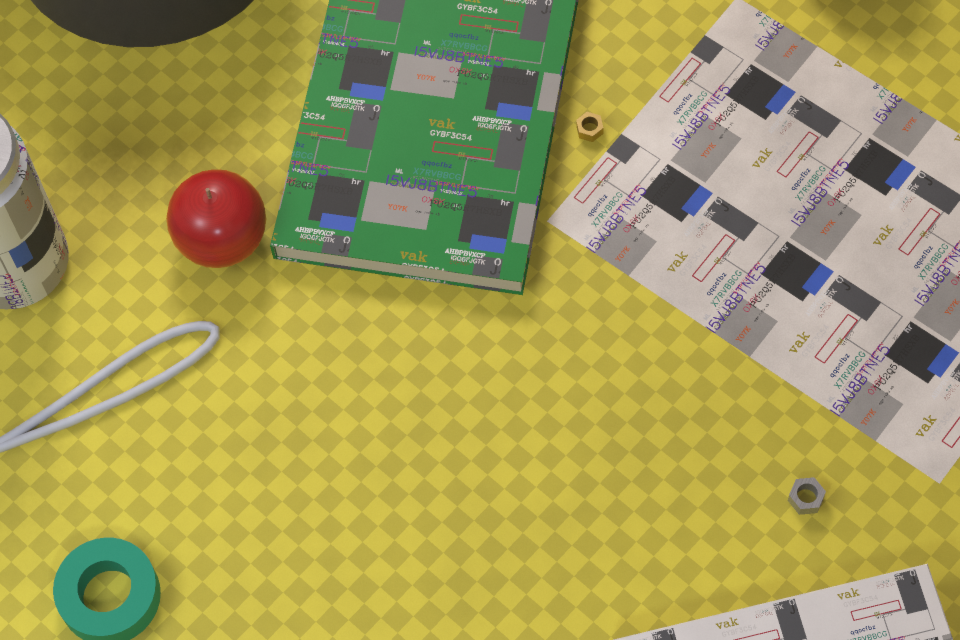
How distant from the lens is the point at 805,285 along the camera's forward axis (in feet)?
4.786

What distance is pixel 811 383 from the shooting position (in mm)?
1431

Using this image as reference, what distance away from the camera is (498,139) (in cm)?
148.9

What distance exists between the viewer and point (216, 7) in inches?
60.40

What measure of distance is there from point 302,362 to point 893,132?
16.13 inches

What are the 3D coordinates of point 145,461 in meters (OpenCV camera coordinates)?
(-0.205, 0.087, 1.426)

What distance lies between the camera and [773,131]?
4.941 ft

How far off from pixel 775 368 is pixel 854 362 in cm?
4.9

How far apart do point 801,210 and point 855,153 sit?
0.055 m

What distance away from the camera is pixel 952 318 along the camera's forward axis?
144.6 centimetres

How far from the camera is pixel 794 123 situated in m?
1.508

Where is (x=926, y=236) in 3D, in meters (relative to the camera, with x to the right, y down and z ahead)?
(0.283, -0.053, 1.470)

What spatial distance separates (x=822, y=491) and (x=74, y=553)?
44.8cm

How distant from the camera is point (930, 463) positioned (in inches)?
55.36

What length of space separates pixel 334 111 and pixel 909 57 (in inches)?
14.92

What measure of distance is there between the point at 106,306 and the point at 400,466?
0.219 metres

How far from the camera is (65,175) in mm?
1512

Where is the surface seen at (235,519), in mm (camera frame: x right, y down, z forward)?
(-148, 121, 1408)

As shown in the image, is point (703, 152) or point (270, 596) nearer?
point (270, 596)
